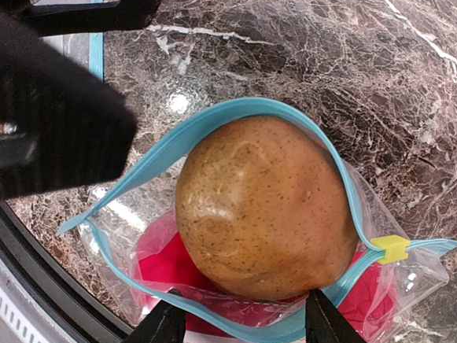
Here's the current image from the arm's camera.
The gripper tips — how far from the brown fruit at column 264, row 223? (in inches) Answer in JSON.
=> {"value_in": 1.7}
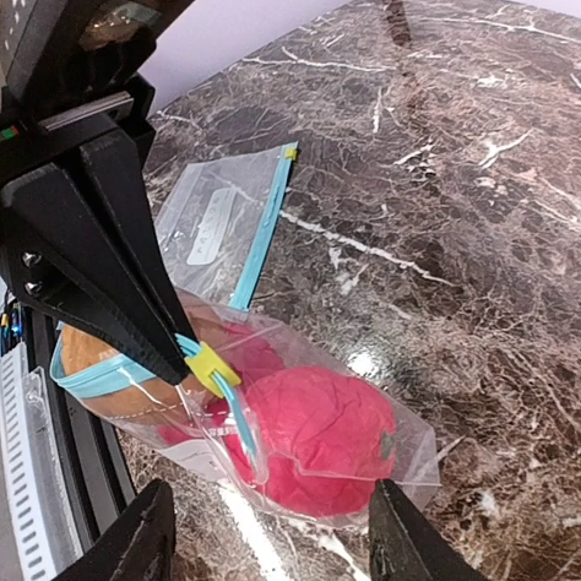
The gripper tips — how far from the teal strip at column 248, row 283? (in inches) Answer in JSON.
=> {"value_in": 8.8}
